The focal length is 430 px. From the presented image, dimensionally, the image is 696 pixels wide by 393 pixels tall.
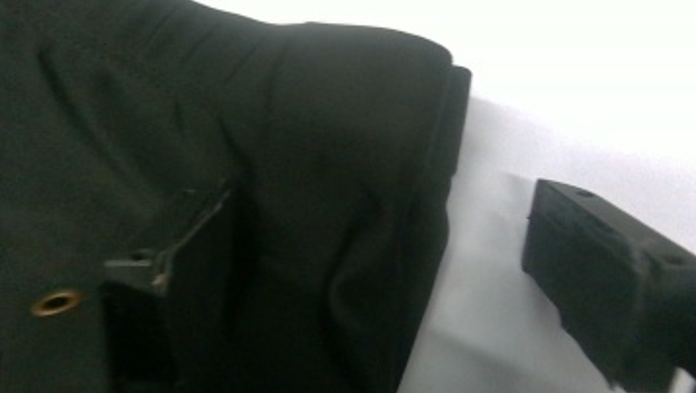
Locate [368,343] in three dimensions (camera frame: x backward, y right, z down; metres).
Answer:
(-0.102, 0.005, 0.035)

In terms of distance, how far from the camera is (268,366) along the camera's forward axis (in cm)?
11.1

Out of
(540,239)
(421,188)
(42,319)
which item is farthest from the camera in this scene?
(421,188)

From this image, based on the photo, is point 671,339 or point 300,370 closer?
point 671,339

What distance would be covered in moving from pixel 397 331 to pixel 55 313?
72mm

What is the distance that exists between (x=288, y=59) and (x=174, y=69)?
1.76 inches

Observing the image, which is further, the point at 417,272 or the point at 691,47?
the point at 691,47

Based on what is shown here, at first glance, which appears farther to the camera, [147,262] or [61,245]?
[61,245]

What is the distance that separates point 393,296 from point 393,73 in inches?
2.77

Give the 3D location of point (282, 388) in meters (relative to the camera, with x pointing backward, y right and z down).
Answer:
(-0.108, -0.017, 0.048)

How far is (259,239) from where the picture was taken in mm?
125

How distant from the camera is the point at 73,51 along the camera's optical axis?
0.165m

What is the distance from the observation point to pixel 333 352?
0.106 m

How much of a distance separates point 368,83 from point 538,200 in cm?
6.6

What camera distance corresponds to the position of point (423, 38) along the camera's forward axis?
0.137 meters

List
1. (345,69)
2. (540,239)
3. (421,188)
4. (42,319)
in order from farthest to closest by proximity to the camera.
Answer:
(345,69)
(421,188)
(540,239)
(42,319)

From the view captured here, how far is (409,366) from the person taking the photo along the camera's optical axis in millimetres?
102

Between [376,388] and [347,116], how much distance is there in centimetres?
7.7

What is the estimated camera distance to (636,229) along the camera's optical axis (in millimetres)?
72

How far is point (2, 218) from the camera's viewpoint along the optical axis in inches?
6.04

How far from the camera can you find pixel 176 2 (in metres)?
0.167

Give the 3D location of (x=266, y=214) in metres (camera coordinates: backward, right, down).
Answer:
(-0.129, -0.025, 0.005)

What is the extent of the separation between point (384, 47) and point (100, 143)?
0.368ft
